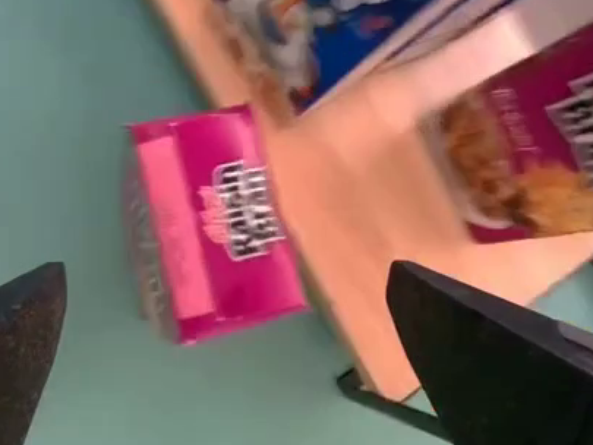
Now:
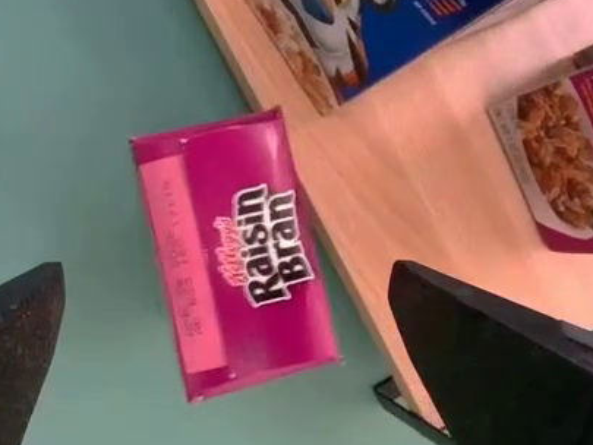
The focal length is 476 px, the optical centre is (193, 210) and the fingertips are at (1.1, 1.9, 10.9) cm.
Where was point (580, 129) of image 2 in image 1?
[489, 136]
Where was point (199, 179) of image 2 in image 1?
[186, 155]
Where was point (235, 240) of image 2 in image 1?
[216, 205]
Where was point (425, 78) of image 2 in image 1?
[365, 99]
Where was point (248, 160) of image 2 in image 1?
[226, 141]
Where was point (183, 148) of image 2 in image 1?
[172, 131]
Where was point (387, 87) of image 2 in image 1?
[335, 103]
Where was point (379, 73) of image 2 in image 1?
[327, 85]
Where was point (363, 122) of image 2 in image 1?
[317, 136]
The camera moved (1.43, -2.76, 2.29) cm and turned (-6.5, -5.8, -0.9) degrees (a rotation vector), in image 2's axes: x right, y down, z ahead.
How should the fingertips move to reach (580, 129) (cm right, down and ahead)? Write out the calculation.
Match in image 1: (489, 136)
Lens distortion: small
Corrected for the turn = (489, 136) rotated by (6.5, 5.8, 0.9) degrees = (571, 77)
Shift in y = 77 - 129 = -52 px
Pixels from centre = 77 - 210 = -133 px
Depth = (focal length * move down - pixels from centre * move ahead) / shift = (476 * (-2.76) - (-133) * 2.29) / (-52) = (-1313.76 - (-304.57)) / (-52) = -1009.19 / (-52) = 19.4 cm
Right of the camera ≈ 16.0 cm
Down from the camera ≈ -3.3 cm
Offset = (right, down, depth) - fingertips = (16.0, -3.3, 19.4) - (1.1, 1.9, 10.9) = (14.9, -5.2, 8.5) cm
Between the fingers? no
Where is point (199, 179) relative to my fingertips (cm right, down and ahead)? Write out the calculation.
Match in image 1: (186, 155)
Lens distortion: small
Corrected for the turn = (186, 155) rotated by (6.5, 5.8, 0.9) degrees = (236, 99)
Shift in y = 99 - 179 = -80 px
Pixels from centre = 99 - 210 = -111 px
Depth = (focal length * move down - pixels from centre * move ahead) / shift = (476 * (-2.76) - (-111) * 2.29) / (-80) = (-1313.76 - (-254.19)) / (-80) = -1059.57 / (-80) = 13.2 cm
Right of the camera = (x - centre x) * depth / focal length = (199 - 193) * 13.2 / 476 = 0.2 cm
Down from the camera = (y - centre y) * depth / focal length = (179 - 210) * 13.2 / 476 = -0.9 cm
Offset = (right, down, depth) - fingertips = (0.2, -0.9, 13.2) - (1.1, 1.9, 10.9) = (-0.9, -2.8, 2.3) cm
Between the fingers? no
